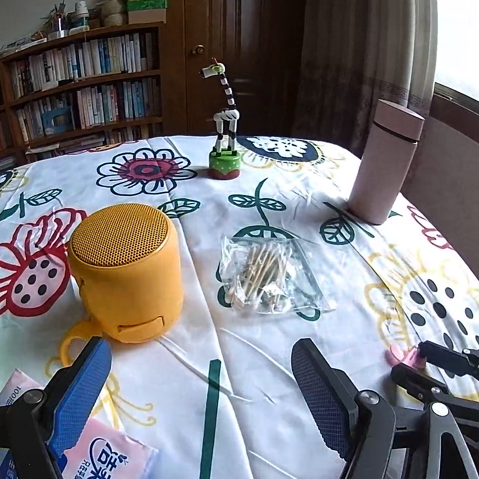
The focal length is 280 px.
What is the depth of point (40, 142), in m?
1.138
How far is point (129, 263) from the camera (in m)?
0.140
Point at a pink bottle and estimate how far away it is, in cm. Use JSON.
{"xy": [385, 163], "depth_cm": 25.6}
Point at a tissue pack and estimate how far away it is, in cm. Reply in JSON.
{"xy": [96, 476], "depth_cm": 9.1}
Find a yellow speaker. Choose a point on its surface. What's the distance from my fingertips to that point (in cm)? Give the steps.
Where the fingertips would meet: pixel (199, 337), depth ≈ 13.1 cm
Yellow speaker: pixel (127, 276), depth ≈ 14.2 cm
Forward = object depth - fingertip depth = 14.2 - 13.1 = 1.1 cm
Right of the fingertips ≈ -3.8 cm
Down from the fingertips ≈ -2.9 cm
Total distance = sqrt(forward^2 + right^2 + down^2) = sqrt(1.1^2 + (-3.8)^2 + (-2.9)^2) = 4.9 cm
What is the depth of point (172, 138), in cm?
46.9
